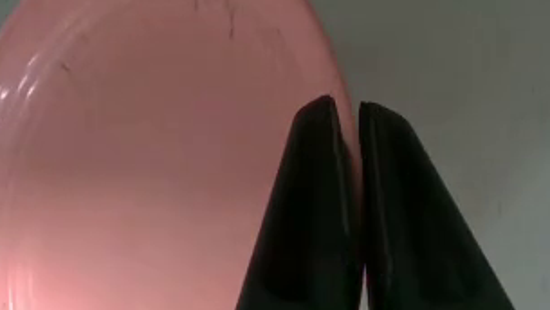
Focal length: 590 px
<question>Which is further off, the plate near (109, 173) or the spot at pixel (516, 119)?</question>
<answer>the spot at pixel (516, 119)</answer>
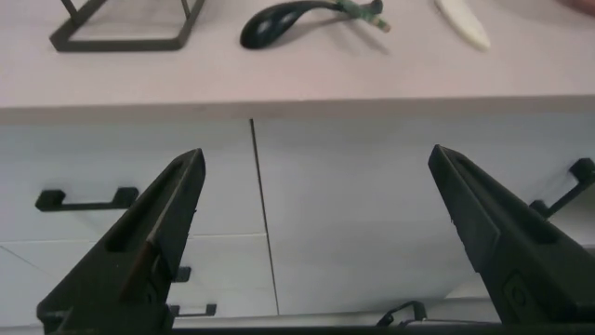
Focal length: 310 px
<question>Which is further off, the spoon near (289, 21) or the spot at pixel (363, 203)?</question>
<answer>the spot at pixel (363, 203)</answer>
